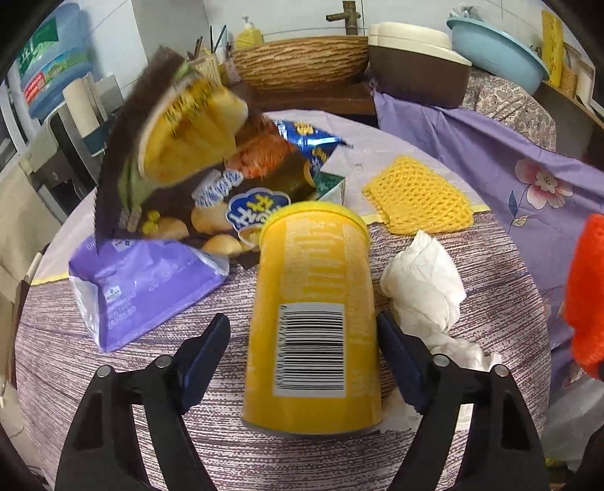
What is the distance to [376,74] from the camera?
371 mm

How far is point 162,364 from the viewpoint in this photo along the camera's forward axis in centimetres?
6.5

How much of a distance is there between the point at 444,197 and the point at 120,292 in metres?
0.307

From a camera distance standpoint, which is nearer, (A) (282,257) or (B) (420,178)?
(A) (282,257)

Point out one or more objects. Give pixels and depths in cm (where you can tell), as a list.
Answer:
- purple flowered cloth [491,159]: 35.3 cm
- yellow can [313,302]: 8.8 cm
- brown container [415,72]: 30.7 cm
- cloth-covered round table [264,453]
- blurred dark snack bag [181,159]
- purple tissue pack [144,287]: 16.6 cm

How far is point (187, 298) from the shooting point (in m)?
0.165

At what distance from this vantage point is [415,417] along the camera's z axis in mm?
92

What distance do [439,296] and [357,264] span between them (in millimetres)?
74

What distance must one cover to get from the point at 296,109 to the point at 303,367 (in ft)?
1.607

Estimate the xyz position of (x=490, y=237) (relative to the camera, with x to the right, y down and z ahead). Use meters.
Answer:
(0.188, -0.016, 0.176)

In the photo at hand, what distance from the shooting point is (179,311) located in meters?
0.163

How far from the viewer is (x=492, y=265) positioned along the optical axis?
6.23 inches

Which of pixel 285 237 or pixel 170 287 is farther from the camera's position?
pixel 170 287

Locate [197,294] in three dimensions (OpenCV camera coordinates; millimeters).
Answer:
(-82, 32, 165)

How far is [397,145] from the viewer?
27.4 cm

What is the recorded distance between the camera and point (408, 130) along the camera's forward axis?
0.406m

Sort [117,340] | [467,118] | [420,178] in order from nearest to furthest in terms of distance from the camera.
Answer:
[117,340] < [420,178] < [467,118]

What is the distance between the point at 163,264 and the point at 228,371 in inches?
4.15
